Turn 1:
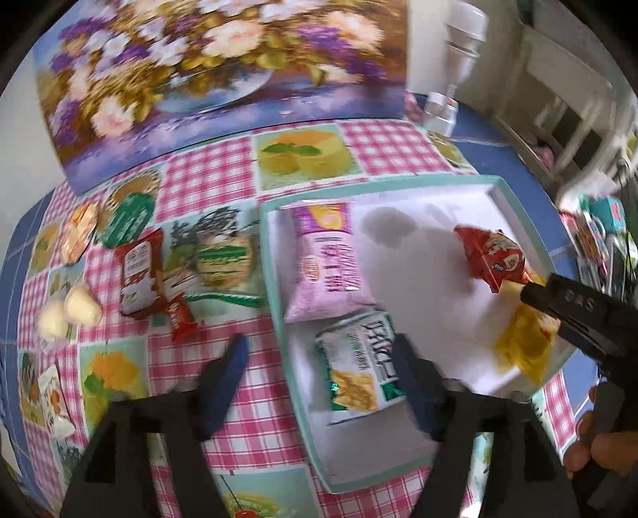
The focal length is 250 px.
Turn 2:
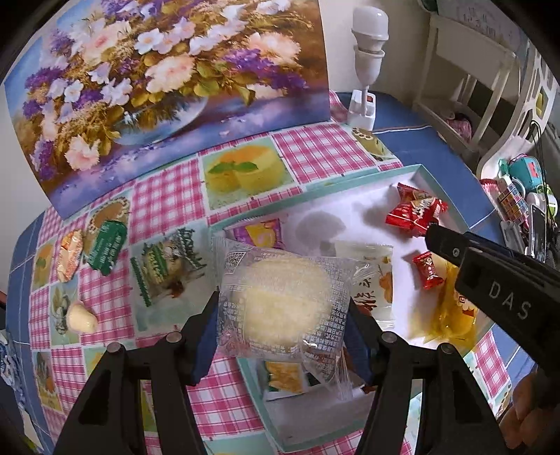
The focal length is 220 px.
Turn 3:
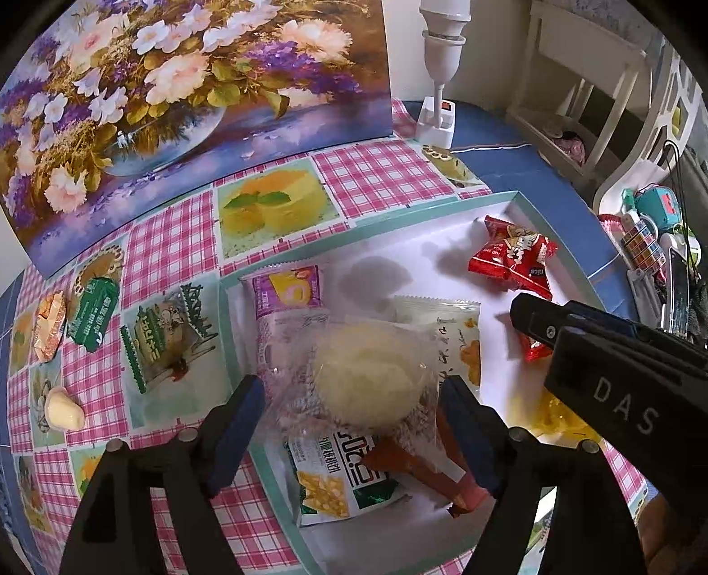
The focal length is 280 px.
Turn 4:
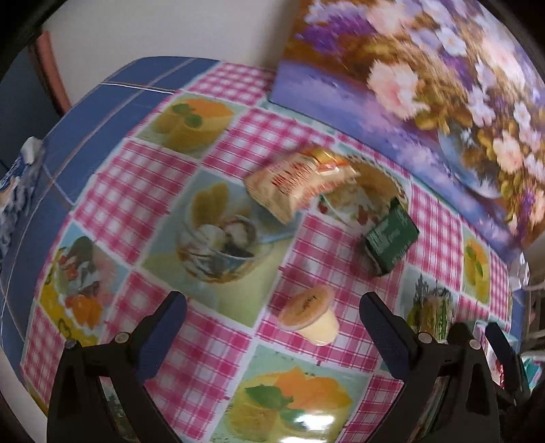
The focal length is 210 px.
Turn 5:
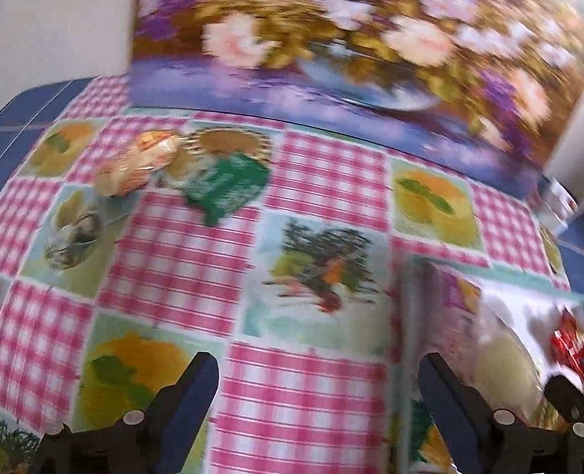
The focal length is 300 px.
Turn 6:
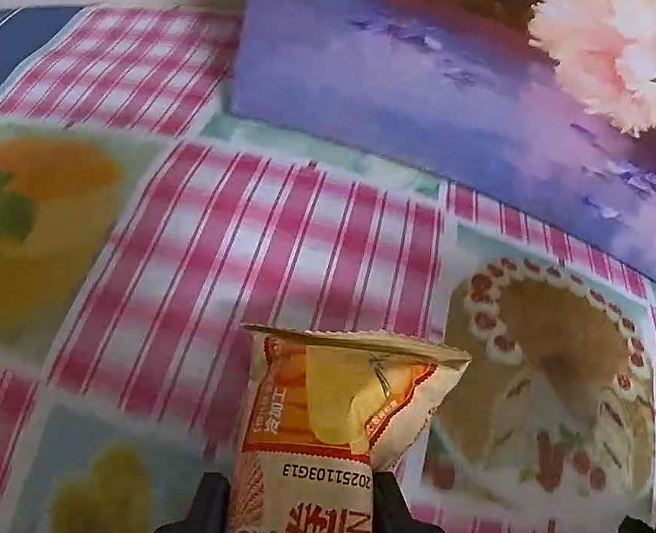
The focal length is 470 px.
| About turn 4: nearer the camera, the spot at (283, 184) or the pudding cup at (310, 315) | pudding cup at (310, 315) |
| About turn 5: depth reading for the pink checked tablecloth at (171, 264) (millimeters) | 240 |
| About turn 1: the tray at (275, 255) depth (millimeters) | 187 |
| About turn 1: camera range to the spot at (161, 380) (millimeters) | 164 |
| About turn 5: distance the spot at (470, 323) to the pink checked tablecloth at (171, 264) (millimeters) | 248 |
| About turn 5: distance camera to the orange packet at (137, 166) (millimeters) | 264 |
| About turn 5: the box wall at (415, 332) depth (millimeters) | 207 |
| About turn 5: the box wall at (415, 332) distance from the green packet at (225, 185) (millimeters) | 200 |
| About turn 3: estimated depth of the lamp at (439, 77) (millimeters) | 188 |
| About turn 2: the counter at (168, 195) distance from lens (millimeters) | 280 |
